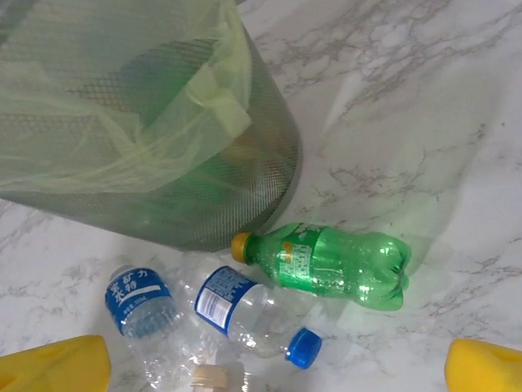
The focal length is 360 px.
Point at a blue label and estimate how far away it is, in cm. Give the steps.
Location: (224, 288)
Endpoints: (207, 321), (237, 272)
Apparent span = √((237 - 207)² + (321 - 272)²) = 57 px
Real span ≈ 5.1 cm
Distance = focal length · real span / apparent span = 360 · 5.1 / 57 = 32.2 cm
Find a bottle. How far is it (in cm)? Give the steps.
Location: (325, 261)
Endpoints: (312, 292), (328, 227)
Apparent span = √((328 - 312)² + (292 - 227)²) = 67 px
Real span ≈ 5.6 cm
Distance = focal length · real span / apparent span = 360 · 5.6 / 67 = 30.1 cm
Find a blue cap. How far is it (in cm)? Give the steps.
Location: (305, 347)
Endpoints: (294, 364), (313, 332)
Apparent span = √((313 - 294)² + (364 - 332)²) = 37 px
Real span ≈ 3.0 cm
Distance = focal length · real span / apparent span = 360 · 3.0 / 37 = 29.2 cm
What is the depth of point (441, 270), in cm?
29.7
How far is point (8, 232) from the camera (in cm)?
60.0
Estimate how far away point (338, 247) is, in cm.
28.5
